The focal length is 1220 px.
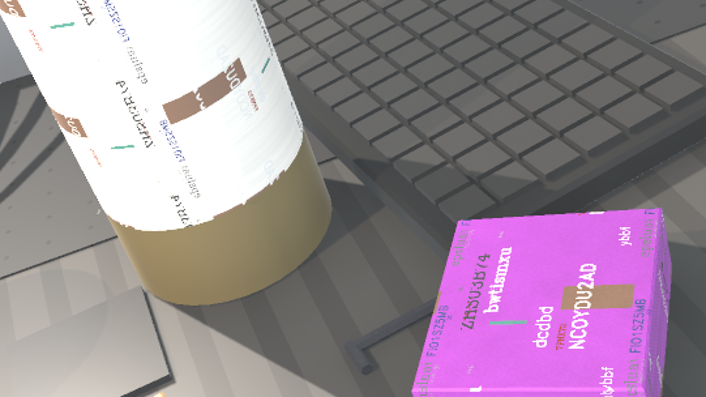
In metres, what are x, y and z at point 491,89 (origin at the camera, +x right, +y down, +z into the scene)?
(0.058, -0.046, 0.521)

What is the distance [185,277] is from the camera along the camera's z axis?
18.75 inches

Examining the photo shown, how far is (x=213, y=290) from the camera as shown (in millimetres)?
479

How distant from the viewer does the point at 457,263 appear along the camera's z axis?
1.368 feet

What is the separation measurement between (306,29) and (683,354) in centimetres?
28.1

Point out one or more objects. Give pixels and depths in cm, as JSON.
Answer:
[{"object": "tile", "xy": [85, 366], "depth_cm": 47.2}, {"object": "box", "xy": [550, 334], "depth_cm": 37.8}, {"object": "hex key", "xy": [384, 333], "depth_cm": 43.9}]

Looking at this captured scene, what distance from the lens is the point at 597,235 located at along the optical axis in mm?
408

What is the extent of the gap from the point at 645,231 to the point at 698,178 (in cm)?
7.0

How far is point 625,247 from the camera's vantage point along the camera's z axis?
40.0 cm

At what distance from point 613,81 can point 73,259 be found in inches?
9.63

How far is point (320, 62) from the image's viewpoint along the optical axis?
57.5cm

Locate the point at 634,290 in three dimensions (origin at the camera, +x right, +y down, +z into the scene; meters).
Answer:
(0.088, 0.029, 0.383)

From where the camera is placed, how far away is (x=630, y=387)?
353 mm

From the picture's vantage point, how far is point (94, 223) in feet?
1.817
